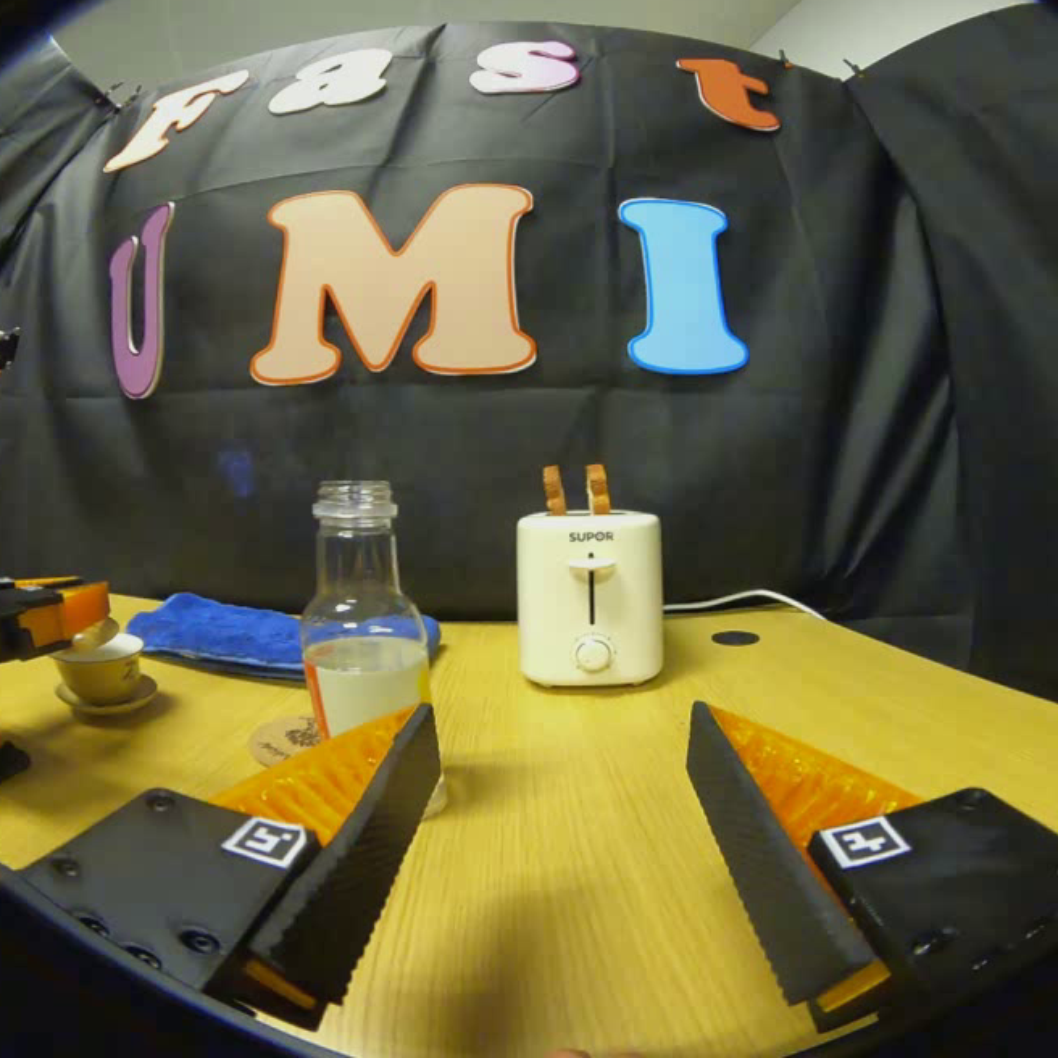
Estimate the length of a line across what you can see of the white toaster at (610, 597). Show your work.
Actual size ≈ 12.6 cm
Edge pixels: (518, 600), (662, 596)
Apparent size = √((662 - 518)² + (600 - 596)²) = 144 px
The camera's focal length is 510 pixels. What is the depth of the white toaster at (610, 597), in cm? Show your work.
Depth = focal length × actual size / apparent size = 510 × 12.6 / 144 = 44.6 cm
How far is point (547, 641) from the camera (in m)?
0.437
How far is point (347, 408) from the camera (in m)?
0.619
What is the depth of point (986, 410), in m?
0.583
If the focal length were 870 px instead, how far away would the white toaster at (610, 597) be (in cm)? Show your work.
Depth = focal length × actual size / apparent size = 870 × 12.6 / 144 = 76.1 cm
